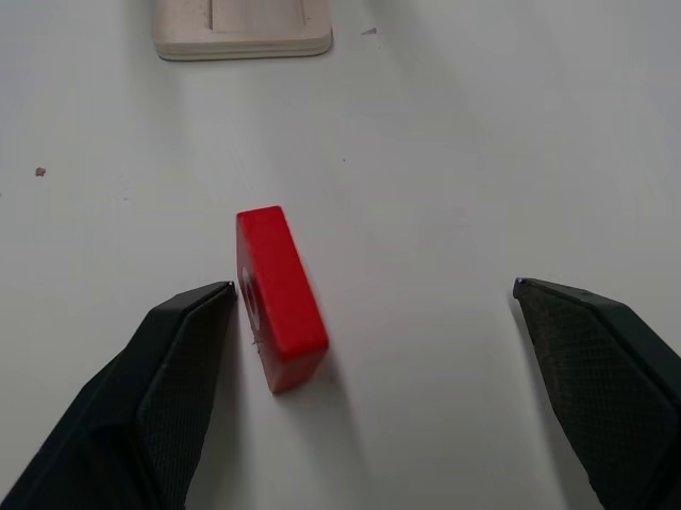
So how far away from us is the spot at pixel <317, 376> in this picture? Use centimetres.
10.0
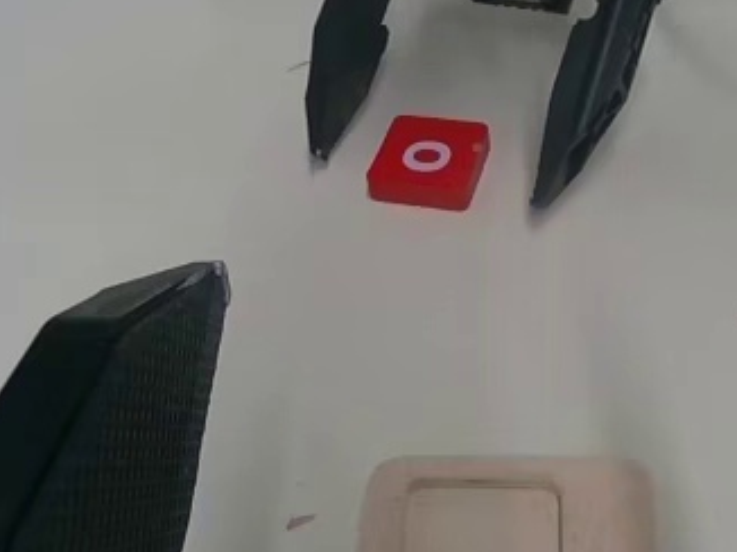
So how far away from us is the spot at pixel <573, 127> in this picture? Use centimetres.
23.9
